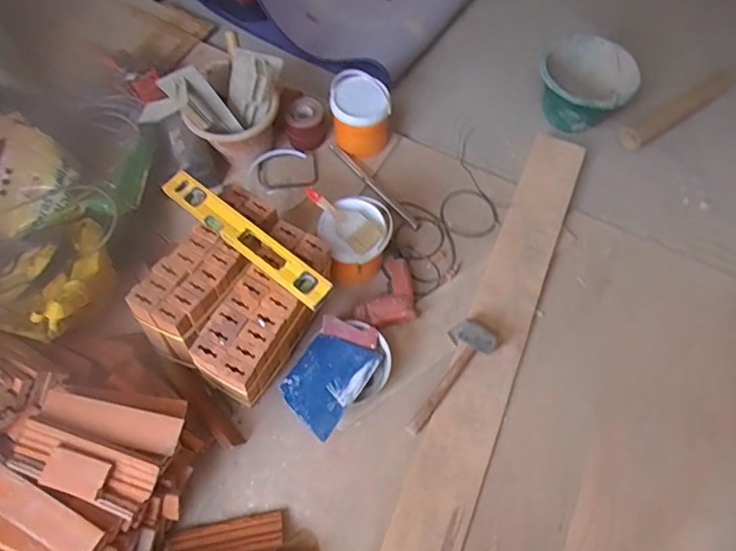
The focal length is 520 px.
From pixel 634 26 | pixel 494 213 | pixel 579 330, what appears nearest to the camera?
pixel 579 330

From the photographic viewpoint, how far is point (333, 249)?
116.0cm

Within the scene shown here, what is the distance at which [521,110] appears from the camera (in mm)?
1579

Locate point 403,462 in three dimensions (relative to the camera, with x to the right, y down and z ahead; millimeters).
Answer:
(76, 401, 1106)

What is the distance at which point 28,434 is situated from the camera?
0.880 metres

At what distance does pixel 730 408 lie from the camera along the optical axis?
1185 mm

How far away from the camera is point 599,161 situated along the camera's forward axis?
4.870 ft

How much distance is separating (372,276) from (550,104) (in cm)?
70.9

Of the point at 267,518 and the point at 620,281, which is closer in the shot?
the point at 267,518

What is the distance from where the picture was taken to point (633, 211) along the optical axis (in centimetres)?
139.5

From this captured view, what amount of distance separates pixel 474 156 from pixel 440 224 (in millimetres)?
254

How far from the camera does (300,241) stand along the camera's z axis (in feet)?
3.592

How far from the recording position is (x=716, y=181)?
1.593 meters

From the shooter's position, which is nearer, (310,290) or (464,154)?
(310,290)

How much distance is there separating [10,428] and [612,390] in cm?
120.0

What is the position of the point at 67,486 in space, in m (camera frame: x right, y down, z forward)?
(-0.498, 0.351, 0.868)

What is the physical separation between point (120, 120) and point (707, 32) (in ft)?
6.058

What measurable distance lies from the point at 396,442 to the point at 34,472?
0.667 metres

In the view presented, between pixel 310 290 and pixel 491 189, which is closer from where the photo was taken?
pixel 310 290

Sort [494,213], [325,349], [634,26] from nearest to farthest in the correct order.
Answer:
[325,349]
[494,213]
[634,26]

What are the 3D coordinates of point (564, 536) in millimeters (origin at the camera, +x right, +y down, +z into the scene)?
(396, 527, 1038)

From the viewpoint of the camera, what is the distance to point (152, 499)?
37.40 inches

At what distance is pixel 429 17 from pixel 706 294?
120.1cm
